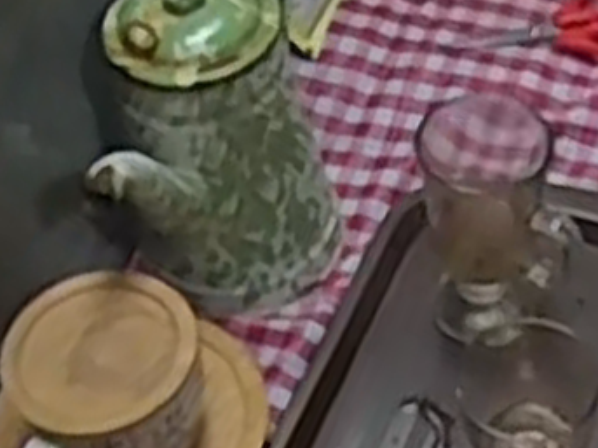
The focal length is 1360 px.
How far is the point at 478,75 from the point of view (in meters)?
0.900

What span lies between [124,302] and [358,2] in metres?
0.324

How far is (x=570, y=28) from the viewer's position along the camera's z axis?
91.4cm

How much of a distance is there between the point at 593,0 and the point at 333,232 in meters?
0.253

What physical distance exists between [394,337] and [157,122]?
0.199 m

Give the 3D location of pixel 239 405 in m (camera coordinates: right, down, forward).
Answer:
(-0.032, 0.100, 0.757)

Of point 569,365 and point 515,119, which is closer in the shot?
point 569,365

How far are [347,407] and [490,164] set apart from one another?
0.199 m

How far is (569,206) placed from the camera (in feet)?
2.778

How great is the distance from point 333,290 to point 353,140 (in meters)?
0.119

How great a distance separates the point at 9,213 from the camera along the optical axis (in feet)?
2.493

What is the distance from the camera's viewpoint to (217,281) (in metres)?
0.813

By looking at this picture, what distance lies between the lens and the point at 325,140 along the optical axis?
91.2 centimetres

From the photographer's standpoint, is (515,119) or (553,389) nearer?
(553,389)

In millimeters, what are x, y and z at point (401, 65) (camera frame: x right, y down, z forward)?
(69, -107, 913)

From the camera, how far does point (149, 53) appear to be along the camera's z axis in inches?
28.10

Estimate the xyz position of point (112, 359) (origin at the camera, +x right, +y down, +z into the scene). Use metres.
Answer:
(-0.095, 0.069, 0.708)

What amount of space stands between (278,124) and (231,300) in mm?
123

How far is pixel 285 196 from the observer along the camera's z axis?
2.577 feet

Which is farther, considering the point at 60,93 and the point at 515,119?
the point at 515,119

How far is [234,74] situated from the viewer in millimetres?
714
